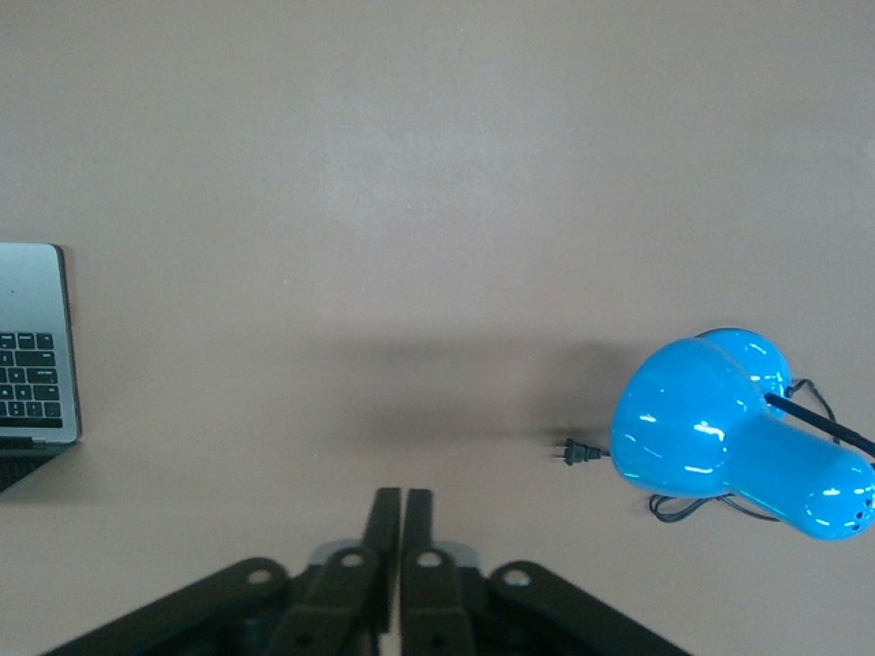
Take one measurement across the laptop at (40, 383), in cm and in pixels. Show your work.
Physical size ≈ 22.4 cm
Opposite edges: (40, 243), (40, 465)
Size in pixels = 465 - 243 = 222 px
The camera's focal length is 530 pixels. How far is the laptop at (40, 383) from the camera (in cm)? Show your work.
Depth = focal length · physical size / size in pixels = 530 · 22.4 / 222 = 53.5 cm
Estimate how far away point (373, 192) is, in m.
0.53
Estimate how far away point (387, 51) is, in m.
0.51
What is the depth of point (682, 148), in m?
0.53
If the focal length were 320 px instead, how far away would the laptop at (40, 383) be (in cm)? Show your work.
Depth = focal length · physical size / size in pixels = 320 · 22.4 / 222 = 32.3 cm
